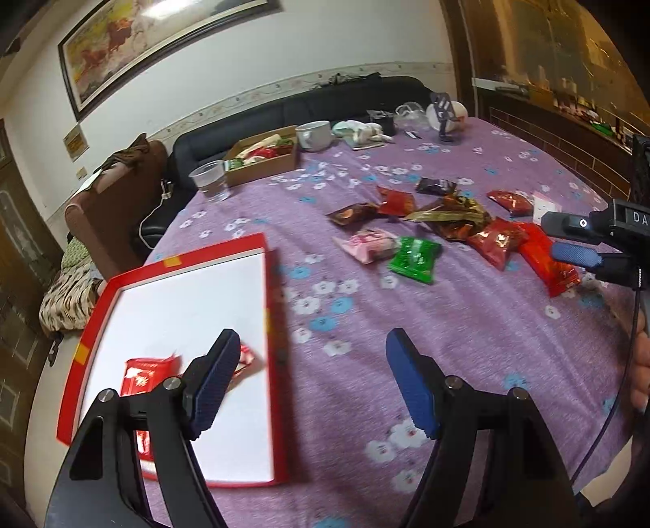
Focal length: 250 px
Okay, the spot at column 473, row 114 versus the spot at column 264, row 458: which one's closer to the camera?
Answer:
The spot at column 264, row 458.
Could you tell me how far apart the spot at column 473, row 114 and the spot at column 386, row 119 really are? [centimetres] Say it as you would aloud.
Answer:
One hundred thirty-three centimetres.
Camera distance of the spot at column 386, row 119? [centimetres] Say it as you would aloud.
Answer:
Fifty-five centimetres.
Figure out whether the spot at column 313, row 425 or the spot at column 346, row 159 is nearer the camera.
Answer:
The spot at column 313, row 425.
At what distance from the camera does the spot at column 222, row 260 appear? [centimetres] Say it as you would aloud.
Answer:
Thirty-one centimetres.
What's the depth to the spot at column 282, row 401? [centimetres] Say it as you would aloud.
Answer:
Seventeen centimetres.
